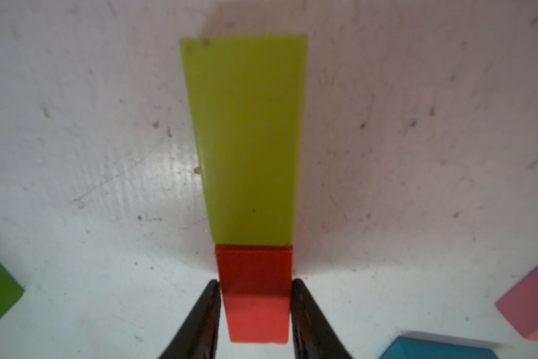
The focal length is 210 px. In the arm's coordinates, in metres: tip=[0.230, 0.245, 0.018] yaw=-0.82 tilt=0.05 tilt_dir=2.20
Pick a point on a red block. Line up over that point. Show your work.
Red block: pixel (256, 319)
Spot straight below the gripper: (260, 291)
Error right in the picture ≈ -0.002 m
Error up in the picture ≈ -0.012 m
Picture right, in the arm's axes = (cos(yaw), sin(yaw)) = (cos(-0.82), sin(-0.82)) = (0.682, -0.731)
Picture up, in the arm's axes = (-sin(yaw), cos(yaw)) = (0.731, 0.682)
Move = error right × picture right + error up × picture up = -0.002 × (0.682, -0.731) + (-0.012) × (0.731, 0.682) = (-0.010, -0.007) m
Target = tip + move = (0.230, 0.245) + (-0.010, -0.007) = (0.220, 0.238) m
Length of the move = √((-0.010)² + (-0.007)²) = 0.012 m
Already lined up (within 0.02 m)? 0.012 < 0.02, so yes
